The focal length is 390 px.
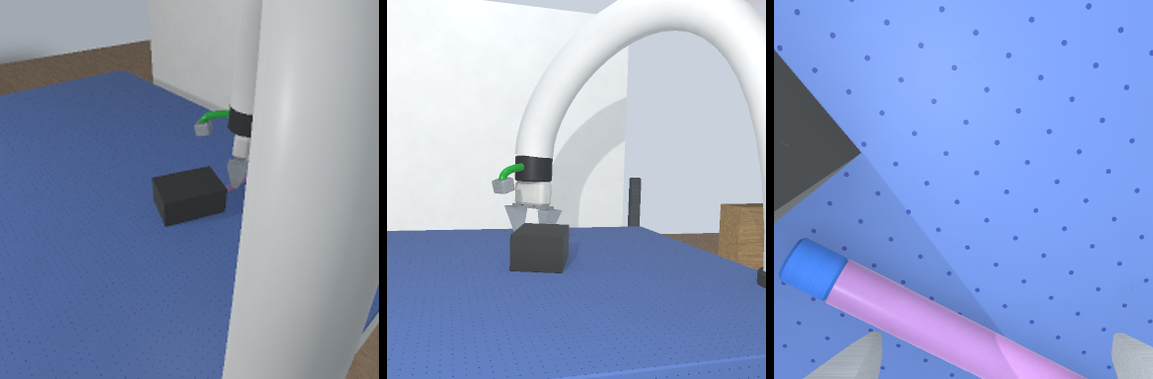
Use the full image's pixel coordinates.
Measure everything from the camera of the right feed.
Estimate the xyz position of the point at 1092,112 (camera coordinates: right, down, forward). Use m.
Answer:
(0.035, -0.021, 0.107)

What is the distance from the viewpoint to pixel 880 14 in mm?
101

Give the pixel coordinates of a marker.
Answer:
(912, 316)

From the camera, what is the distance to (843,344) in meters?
0.128

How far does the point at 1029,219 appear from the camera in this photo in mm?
115

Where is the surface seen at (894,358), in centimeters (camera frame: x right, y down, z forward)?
(-2.3, 5.6, 12.9)

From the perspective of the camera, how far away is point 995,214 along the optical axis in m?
0.115

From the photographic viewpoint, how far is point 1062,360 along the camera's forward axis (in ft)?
0.421

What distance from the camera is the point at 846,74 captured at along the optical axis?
105mm

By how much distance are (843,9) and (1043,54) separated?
0.053 m

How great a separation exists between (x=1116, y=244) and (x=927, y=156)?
6.2cm

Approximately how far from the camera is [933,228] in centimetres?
11.6

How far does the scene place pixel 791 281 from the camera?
10.7 cm
